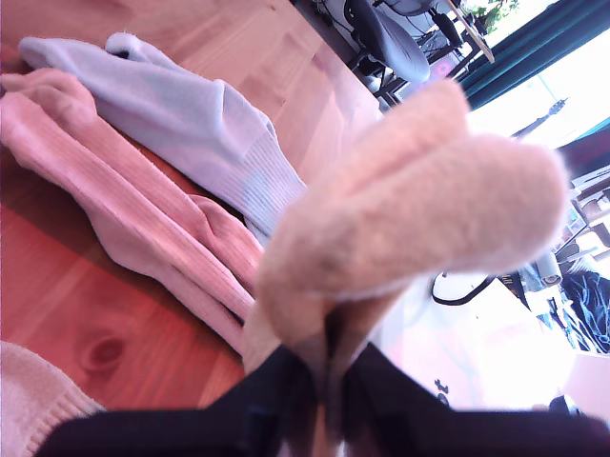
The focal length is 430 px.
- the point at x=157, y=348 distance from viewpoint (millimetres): 226
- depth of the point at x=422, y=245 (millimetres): 75
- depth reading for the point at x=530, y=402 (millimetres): 487
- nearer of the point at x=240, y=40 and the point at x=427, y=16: point at x=240, y=40
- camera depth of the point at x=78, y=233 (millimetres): 228
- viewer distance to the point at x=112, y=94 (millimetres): 252
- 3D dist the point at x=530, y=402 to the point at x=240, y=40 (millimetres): 513
